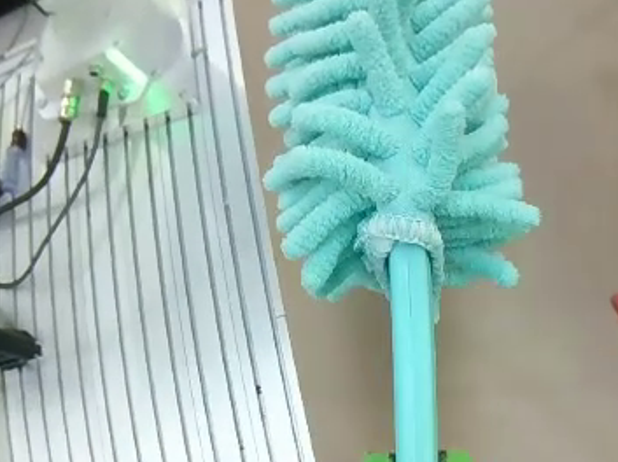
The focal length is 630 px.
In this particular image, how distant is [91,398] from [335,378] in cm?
34.0

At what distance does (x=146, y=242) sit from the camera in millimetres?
725

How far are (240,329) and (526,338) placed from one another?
1.040ft

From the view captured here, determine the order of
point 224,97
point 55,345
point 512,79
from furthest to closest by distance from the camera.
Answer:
point 224,97, point 55,345, point 512,79

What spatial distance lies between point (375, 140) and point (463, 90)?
2.6 cm

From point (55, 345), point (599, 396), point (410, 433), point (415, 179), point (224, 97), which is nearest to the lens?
point (410, 433)

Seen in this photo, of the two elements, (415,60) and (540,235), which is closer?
(415,60)

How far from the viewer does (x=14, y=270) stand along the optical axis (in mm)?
760

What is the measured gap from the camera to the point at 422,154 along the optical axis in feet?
0.499

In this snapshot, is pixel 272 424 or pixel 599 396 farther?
pixel 272 424

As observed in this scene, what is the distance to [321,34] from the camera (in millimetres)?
167

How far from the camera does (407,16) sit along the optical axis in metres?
0.162

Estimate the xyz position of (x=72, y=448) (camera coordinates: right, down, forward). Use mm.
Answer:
(-279, 242, 667)

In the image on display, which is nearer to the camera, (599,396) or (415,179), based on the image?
(415,179)

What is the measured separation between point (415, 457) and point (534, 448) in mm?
361

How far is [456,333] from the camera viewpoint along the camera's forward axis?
480 millimetres

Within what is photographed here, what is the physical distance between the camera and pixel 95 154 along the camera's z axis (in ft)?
2.567

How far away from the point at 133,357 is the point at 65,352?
0.312 feet

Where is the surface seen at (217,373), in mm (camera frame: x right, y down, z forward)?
(-99, 150, 658)

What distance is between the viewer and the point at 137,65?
75.5 centimetres

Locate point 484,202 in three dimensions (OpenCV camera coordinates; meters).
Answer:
(0.044, -0.008, 0.157)

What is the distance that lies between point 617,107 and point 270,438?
467mm

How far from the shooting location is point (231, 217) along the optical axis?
0.713m
